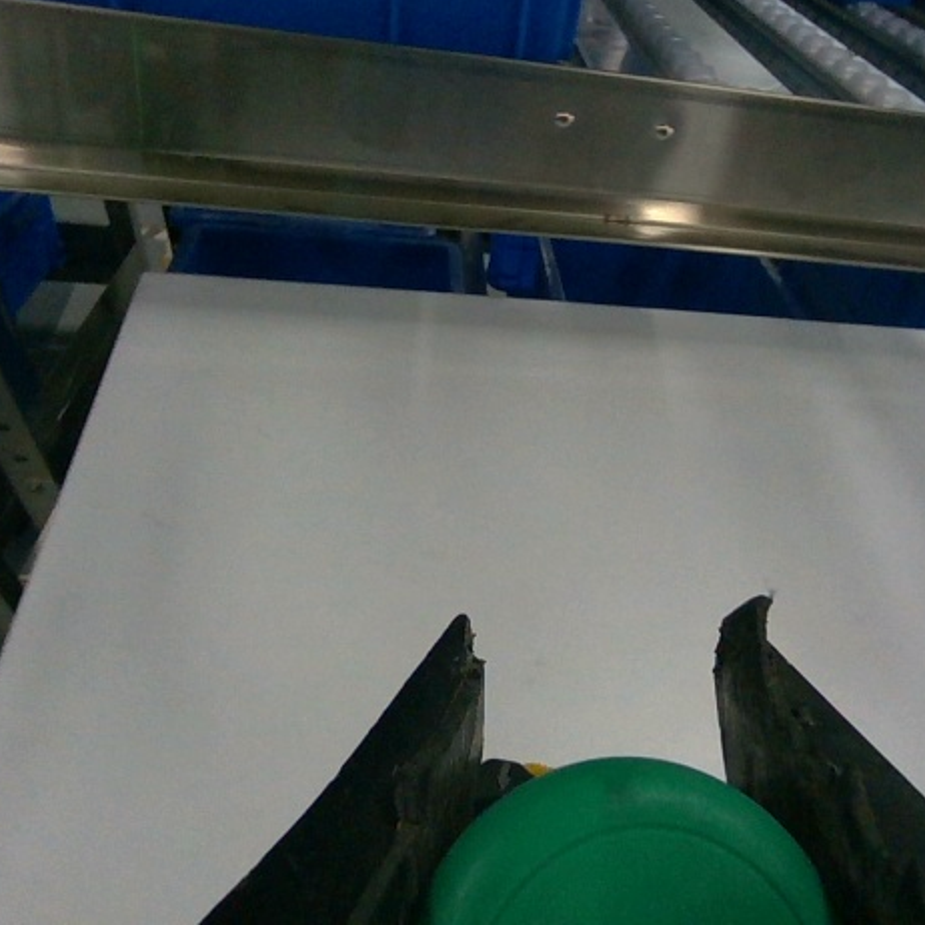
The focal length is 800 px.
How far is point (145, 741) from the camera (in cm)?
34.9
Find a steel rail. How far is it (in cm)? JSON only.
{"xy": [517, 157], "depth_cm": 45.0}
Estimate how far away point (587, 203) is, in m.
0.480
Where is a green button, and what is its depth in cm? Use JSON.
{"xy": [625, 845], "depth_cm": 6.7}
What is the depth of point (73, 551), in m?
0.400
